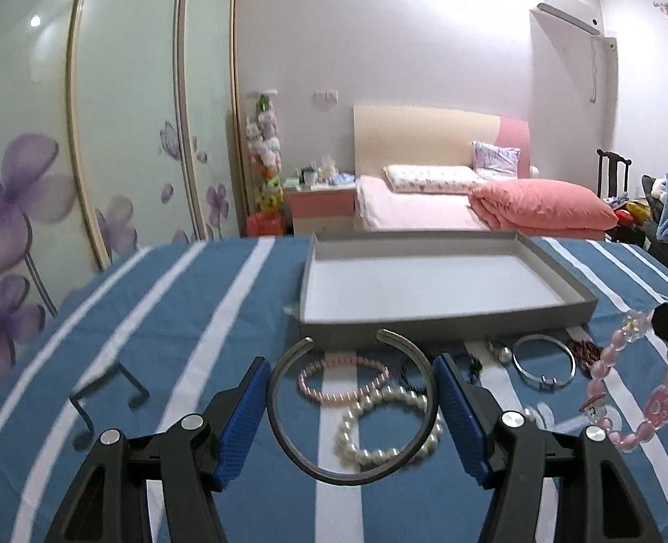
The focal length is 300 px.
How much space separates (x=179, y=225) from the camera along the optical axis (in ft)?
4.503

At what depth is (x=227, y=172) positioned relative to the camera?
196.3cm

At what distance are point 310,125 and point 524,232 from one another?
1665mm

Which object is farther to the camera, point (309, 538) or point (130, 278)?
point (130, 278)

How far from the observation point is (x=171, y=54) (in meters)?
1.055

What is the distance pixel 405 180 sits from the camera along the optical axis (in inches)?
71.68

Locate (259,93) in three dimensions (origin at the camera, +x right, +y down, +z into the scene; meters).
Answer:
(-0.554, -1.283, 1.883)

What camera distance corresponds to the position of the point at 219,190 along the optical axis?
1820mm

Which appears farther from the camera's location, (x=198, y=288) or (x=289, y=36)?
(x=289, y=36)

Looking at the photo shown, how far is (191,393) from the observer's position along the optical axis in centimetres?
22.0

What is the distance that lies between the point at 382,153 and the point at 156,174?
1.563 meters

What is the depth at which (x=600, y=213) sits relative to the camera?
3.334 ft

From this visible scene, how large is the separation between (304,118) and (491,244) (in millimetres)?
2034

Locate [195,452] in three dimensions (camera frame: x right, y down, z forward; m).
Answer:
(-0.037, 0.046, 0.062)

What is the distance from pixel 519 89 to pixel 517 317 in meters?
2.628

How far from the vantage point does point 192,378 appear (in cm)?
23.7

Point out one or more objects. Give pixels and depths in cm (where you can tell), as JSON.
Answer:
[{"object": "pink pearl bracelet", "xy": [324, 397]}, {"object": "grey empty tray", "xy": [452, 318], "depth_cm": 24.2}, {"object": "silver bangle", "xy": [544, 380]}, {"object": "dark open cuff bangle", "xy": [305, 461]}, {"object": "flowered wardrobe", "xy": [34, 185]}, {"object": "white pearl bracelet", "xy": [379, 451]}]

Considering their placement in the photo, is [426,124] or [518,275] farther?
[426,124]
